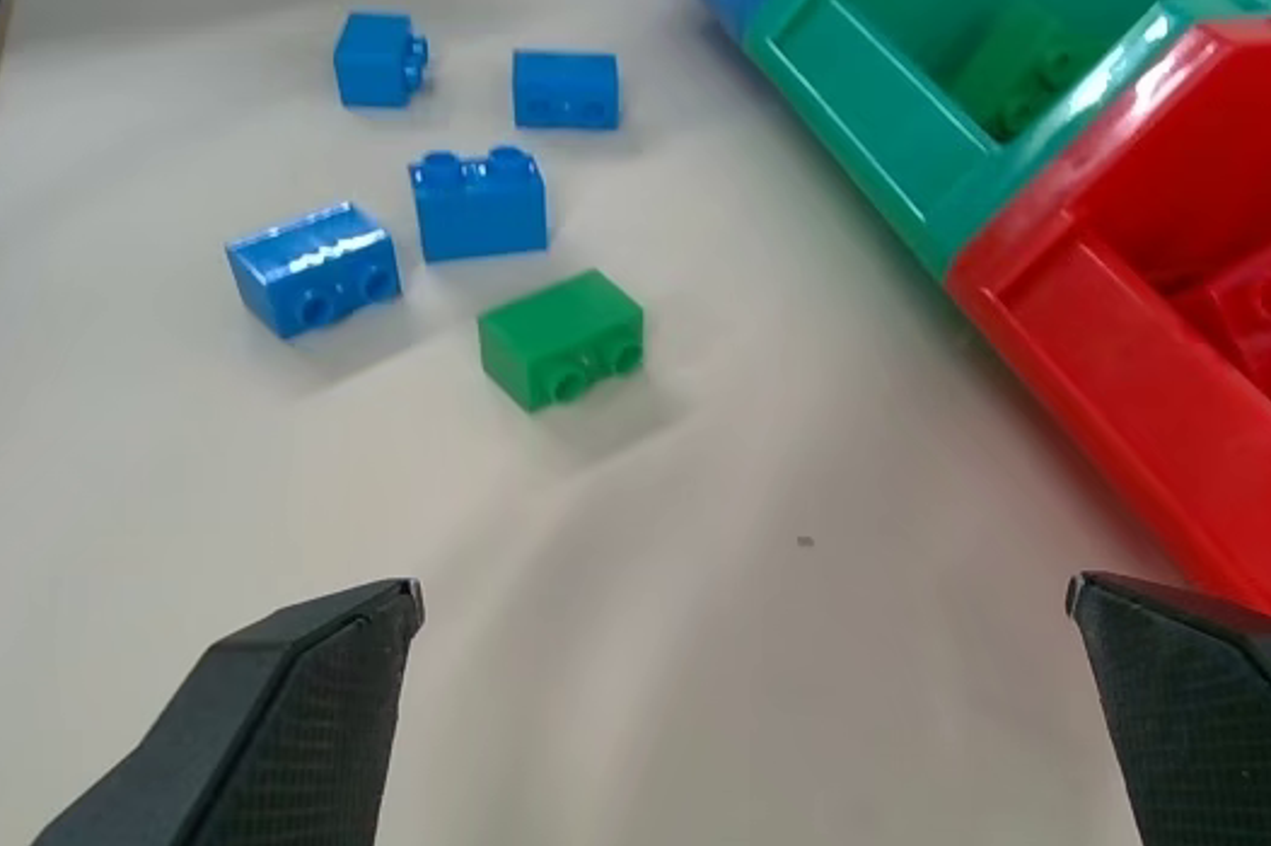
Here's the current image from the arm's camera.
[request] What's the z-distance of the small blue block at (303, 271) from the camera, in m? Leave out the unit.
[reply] 0.208
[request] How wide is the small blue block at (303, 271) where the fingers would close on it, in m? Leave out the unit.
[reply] 0.024
